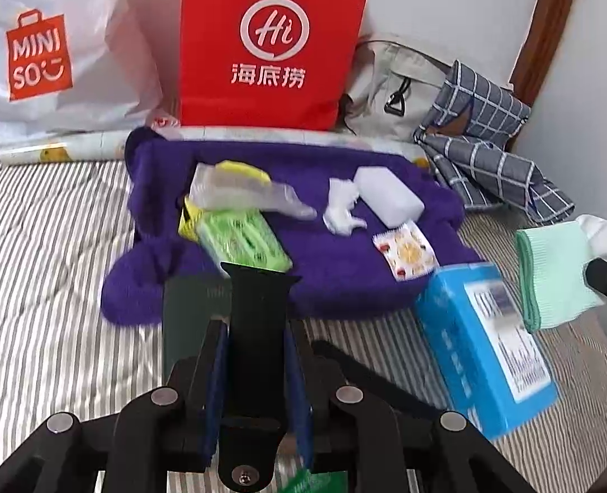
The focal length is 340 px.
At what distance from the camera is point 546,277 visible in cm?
18.4

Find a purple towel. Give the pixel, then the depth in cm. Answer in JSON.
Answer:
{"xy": [316, 262], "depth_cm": 32.8}

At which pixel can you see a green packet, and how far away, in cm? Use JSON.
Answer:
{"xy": [243, 240], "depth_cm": 27.4}

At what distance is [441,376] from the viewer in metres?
0.283

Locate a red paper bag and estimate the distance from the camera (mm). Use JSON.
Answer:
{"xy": [277, 33], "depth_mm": 362}

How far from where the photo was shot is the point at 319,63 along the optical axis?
40.7cm

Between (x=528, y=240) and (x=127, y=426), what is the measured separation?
0.226 meters

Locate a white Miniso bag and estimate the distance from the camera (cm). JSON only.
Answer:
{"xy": [59, 22], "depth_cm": 22.7}

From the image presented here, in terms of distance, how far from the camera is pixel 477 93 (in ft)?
1.477

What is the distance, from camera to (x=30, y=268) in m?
0.245

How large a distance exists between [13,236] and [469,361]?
444 mm

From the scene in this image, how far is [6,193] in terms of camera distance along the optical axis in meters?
0.287

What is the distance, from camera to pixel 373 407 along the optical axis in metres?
0.075

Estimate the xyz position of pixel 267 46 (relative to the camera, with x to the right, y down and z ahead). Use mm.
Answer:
(-37, -247, 372)

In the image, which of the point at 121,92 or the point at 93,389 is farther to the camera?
the point at 121,92

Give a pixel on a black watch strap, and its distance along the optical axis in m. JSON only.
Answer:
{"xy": [257, 319], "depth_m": 0.123}

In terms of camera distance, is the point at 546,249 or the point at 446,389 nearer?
the point at 546,249

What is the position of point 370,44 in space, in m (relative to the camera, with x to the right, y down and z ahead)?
(0.108, -0.292, 0.435)

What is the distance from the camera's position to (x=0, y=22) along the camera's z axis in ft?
0.657

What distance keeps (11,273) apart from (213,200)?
8.23 inches

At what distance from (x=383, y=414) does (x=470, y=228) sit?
446 millimetres

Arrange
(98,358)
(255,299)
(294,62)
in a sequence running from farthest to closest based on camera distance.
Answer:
(294,62) → (98,358) → (255,299)

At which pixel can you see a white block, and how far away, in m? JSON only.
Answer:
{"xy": [389, 193], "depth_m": 0.383}
